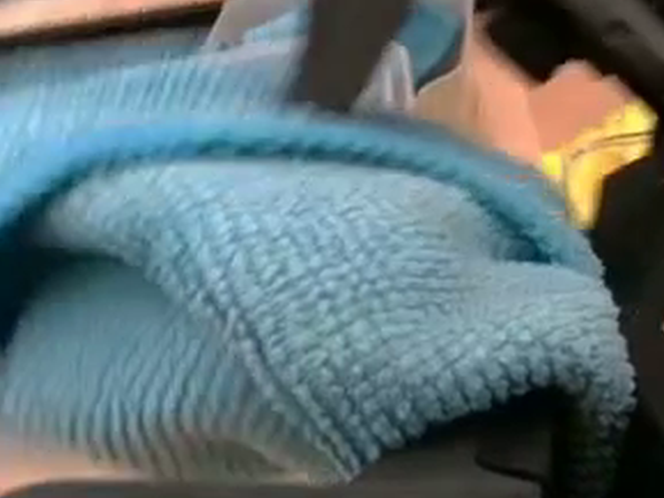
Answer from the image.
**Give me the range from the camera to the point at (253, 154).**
3.7in

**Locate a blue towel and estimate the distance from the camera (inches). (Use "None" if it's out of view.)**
(538, 372), 2.8in

